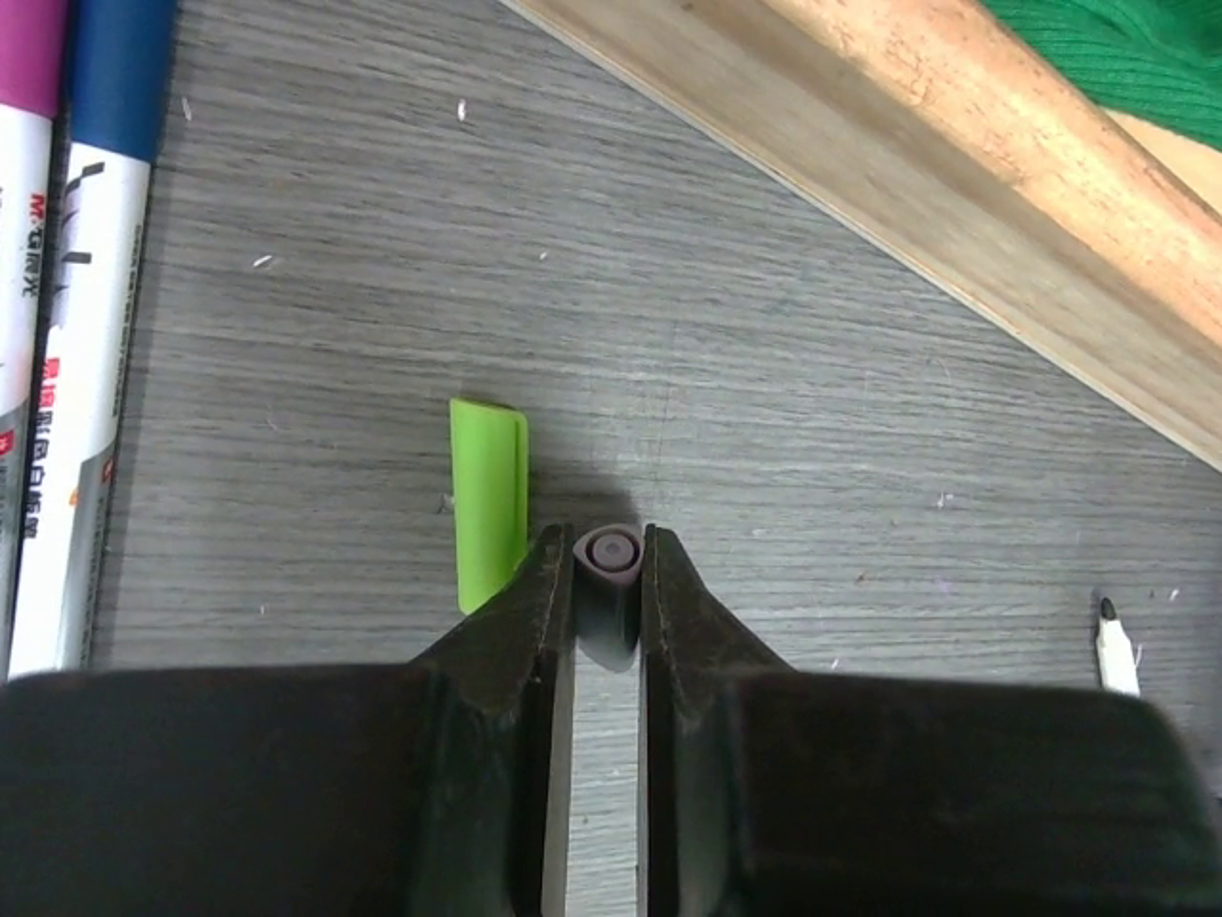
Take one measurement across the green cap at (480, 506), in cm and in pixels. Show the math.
Physical span ≈ 1.3 cm
Edge pixels: (455, 506), (526, 506)
Span in pixels = 526 - 455 = 71 px
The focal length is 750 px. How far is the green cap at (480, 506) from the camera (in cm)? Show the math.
Distance = focal length * physical span / span in pixels = 750 * 1.3 / 71 = 13.7 cm
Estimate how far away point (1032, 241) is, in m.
0.12
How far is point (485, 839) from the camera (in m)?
0.06
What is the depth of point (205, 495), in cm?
13.2
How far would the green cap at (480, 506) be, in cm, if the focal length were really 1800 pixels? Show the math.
Distance = focal length * physical span / span in pixels = 1800 * 1.3 / 71 = 33.0 cm
